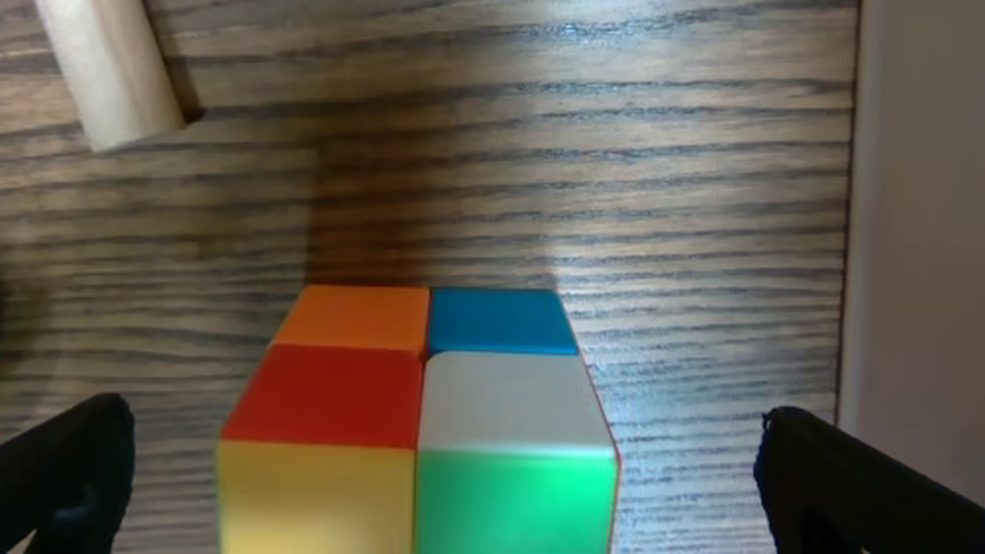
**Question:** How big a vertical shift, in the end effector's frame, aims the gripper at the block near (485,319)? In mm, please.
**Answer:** Up: 6 mm.

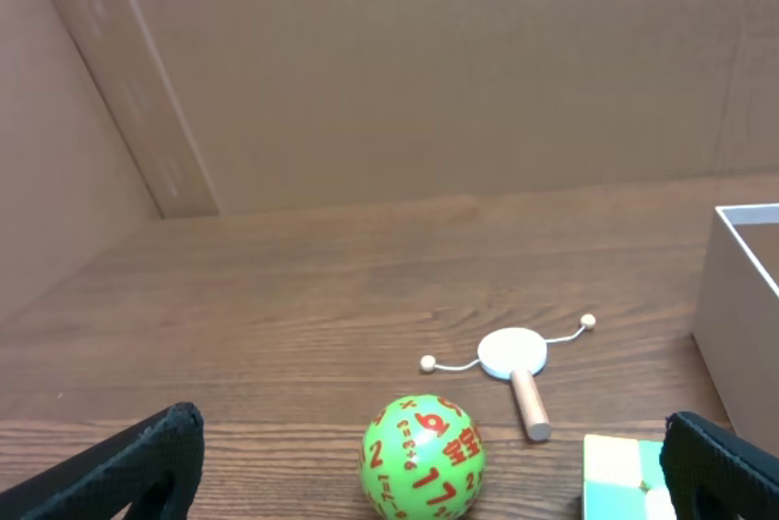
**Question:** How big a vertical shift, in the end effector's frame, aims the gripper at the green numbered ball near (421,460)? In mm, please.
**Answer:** Down: 106 mm.

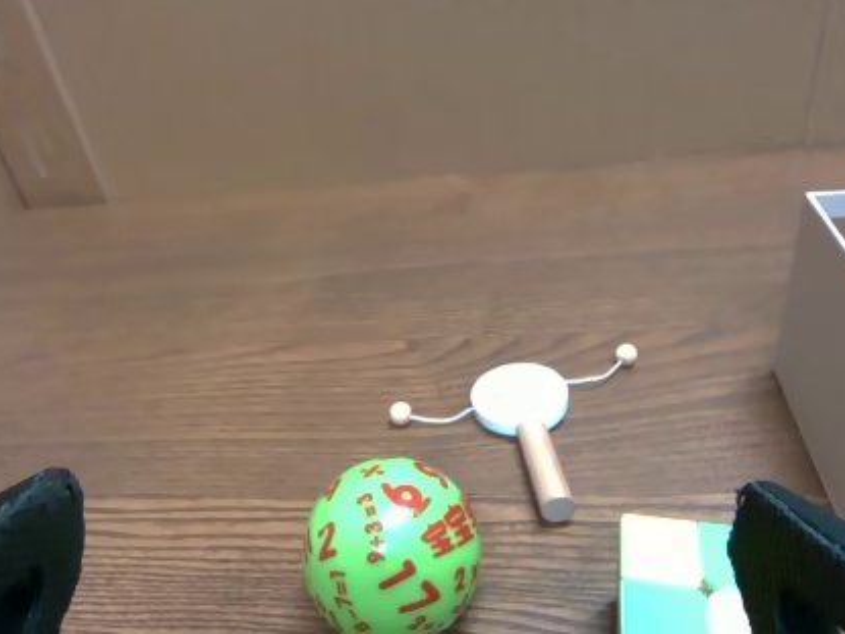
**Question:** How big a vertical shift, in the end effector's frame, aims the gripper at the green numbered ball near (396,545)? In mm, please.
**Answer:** Down: 105 mm.

